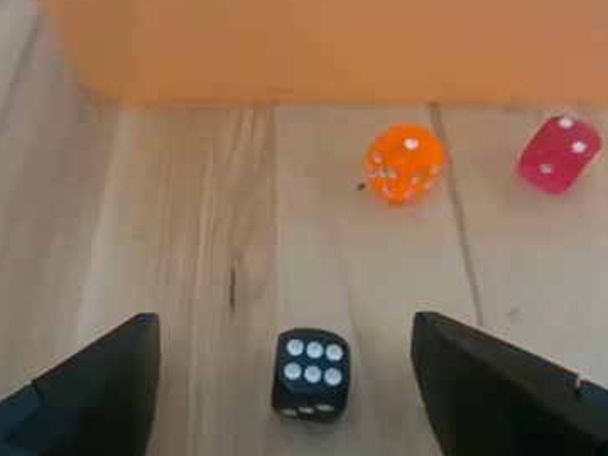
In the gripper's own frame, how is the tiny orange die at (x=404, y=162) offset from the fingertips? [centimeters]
right 2.8, then up 2.6, then forward 3.1
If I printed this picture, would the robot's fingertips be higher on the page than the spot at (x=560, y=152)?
no
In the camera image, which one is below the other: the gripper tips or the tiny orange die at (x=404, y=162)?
the gripper tips
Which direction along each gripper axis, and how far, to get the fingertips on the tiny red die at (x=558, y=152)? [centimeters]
right 6.6, then up 2.8, then forward 3.4
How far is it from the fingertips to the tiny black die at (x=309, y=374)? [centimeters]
1.0
